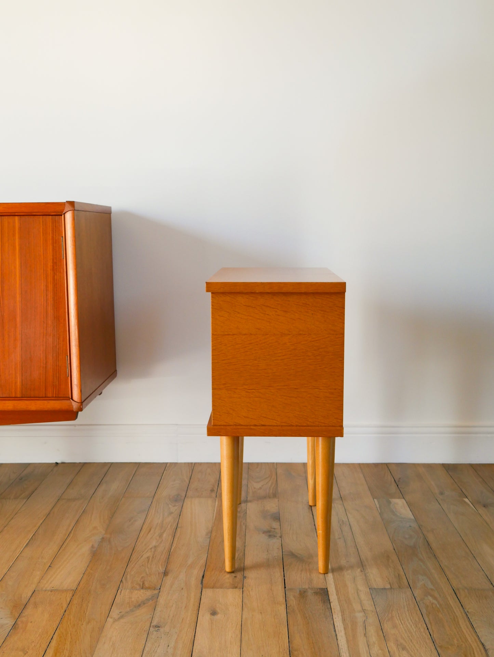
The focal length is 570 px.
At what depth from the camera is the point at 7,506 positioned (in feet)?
5.15

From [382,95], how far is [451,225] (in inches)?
17.6

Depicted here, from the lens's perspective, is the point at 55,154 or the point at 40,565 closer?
the point at 40,565

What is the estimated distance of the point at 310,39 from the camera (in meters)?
1.68

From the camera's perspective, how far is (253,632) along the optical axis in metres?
1.07

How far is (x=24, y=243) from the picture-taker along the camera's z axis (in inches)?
56.3

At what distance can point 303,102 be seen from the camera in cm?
171

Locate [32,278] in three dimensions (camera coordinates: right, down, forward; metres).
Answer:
(-0.54, -0.13, 1.44)

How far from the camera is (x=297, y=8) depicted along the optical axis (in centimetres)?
167

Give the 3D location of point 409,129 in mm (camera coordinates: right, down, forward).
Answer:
(489, -600, 1719)

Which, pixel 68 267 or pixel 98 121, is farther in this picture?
pixel 98 121

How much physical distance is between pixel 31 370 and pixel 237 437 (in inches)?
23.0

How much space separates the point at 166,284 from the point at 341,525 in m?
0.88

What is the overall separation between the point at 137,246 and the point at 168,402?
0.51 metres

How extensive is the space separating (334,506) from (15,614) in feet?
2.71

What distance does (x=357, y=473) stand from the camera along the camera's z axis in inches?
69.9

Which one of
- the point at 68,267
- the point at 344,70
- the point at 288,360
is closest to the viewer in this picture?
the point at 288,360

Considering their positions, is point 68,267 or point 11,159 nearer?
point 68,267

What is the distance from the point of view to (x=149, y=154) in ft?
5.70

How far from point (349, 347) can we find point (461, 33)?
98 cm

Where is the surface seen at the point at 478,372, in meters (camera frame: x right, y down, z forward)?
(0.74, 0.14, 1.84)

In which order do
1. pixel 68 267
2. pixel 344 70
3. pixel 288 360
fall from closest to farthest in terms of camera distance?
pixel 288 360 < pixel 68 267 < pixel 344 70

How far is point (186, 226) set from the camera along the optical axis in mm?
1775
